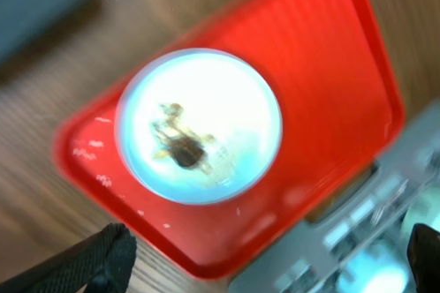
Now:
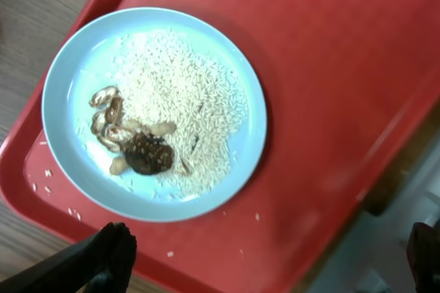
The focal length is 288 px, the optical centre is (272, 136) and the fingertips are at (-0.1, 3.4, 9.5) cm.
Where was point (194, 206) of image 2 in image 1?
[204, 197]
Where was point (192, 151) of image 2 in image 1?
[218, 158]
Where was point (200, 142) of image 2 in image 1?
[225, 154]
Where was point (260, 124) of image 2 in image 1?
[272, 148]
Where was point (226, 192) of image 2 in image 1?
[229, 192]
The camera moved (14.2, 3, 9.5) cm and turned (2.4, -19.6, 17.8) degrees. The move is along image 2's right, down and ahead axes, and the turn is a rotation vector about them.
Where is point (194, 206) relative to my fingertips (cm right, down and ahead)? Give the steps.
Same point in image 1: (204, 197)
Lens distortion: small
Corrected for the turn = (204, 197) rotated by (-2.4, 19.6, -17.8) degrees = (326, 212)
Parallax in x = 326 - 194 = 132 px
Pixels from centre = 326 - 272 = 54 px
Depth = (focal length × move right - pixels from centre × move ahead) / parallax = (288 × 14.2 - 54 × 9.5) / 132 = (4089.6 - 513) / 132 = 3576.6 / 132 = 27.1 cm
Right of the camera = (x - centre x) × depth / focal length = (194 - 272) × 27.1 / 288 = -7.3 cm
Down from the camera = (y - centre y) × depth / focal length = (206 - 136) × 27.1 / 288 = 6.6 cm
Offset = (right, down, depth) - fingertips = (-7.3, 6.6, 27.1) - (-0.1, 3.4, 9.5) = (-7.2, 3.2, 17.6) cm
Is that point where the fingertips would close? no
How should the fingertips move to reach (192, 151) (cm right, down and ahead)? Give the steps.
Same point in image 1: (218, 158)
Lens distortion: small
Corrected for the turn = (218, 158) rotated by (-2.4, 19.6, -17.8) degrees = (327, 170)
Parallax in x = 327 - 192 = 135 px
Pixels from centre = 327 - 272 = 55 px
Depth = (focal length × move right - pixels from centre × move ahead) / parallax = (288 × 14.2 - 55 × 9.5) / 135 = (4089.6 - 522.5) / 135 = 3567.1 / 135 = 26.4 cm
Right of the camera = (x - centre x) × depth / focal length = (192 - 272) × 26.4 / 288 = -7.3 cm
Down from the camera = (y - centre y) × depth / focal length = (151 - 136) × 26.4 / 288 = 1.4 cm
Offset = (right, down, depth) - fingertips = (-7.3, 1.4, 26.4) - (-0.1, 3.4, 9.5) = (-7.2, -2.0, 16.9) cm
Is that point where the fingertips would close? no
